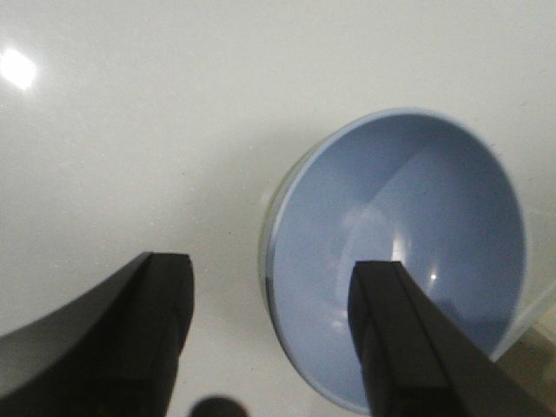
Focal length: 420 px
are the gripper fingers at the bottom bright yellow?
no, they're black
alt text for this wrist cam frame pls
A blue bowl sits on a pale, shiny surface with dark gripper fingers in the foreground.
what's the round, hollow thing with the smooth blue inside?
a bowl
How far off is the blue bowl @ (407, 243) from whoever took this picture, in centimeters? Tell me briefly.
The blue bowl @ (407, 243) sits 25.0 cm from the camera.
